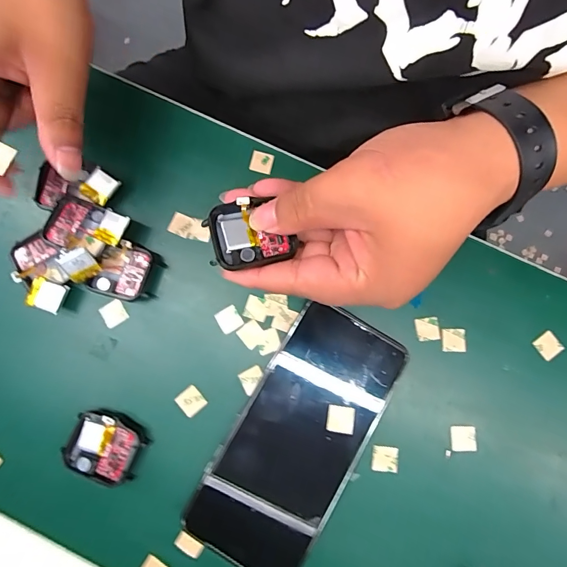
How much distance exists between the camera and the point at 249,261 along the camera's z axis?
0.666 feet

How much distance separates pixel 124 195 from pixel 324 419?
21.1cm

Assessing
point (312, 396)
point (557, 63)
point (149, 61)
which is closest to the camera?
point (557, 63)

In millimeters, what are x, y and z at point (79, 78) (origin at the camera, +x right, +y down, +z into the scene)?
(-117, -118, 226)

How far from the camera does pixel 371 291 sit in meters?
0.181

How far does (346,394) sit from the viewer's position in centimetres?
26.0

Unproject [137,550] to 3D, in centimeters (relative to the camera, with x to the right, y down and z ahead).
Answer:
(-9.1, 16.6, 27.1)

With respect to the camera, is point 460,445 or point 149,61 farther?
point 149,61

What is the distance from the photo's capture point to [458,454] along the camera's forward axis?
0.870 feet

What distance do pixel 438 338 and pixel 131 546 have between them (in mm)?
239

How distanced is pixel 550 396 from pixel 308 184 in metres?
0.229

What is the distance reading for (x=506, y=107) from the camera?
17.0 cm

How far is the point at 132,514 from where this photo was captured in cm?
27.4

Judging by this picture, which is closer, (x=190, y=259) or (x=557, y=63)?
(x=557, y=63)

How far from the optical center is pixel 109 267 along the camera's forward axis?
27.9cm

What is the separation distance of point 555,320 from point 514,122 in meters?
0.164

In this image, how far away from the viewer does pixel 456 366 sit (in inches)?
10.66

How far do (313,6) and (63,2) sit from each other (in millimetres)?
140

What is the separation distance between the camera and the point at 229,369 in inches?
10.98

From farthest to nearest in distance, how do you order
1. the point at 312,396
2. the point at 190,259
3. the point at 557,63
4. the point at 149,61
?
1. the point at 149,61
2. the point at 190,259
3. the point at 312,396
4. the point at 557,63

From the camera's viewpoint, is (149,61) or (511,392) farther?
(149,61)

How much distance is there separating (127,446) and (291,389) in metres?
0.110

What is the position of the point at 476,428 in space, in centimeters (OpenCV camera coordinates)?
(13.1, 9.7, 26.6)
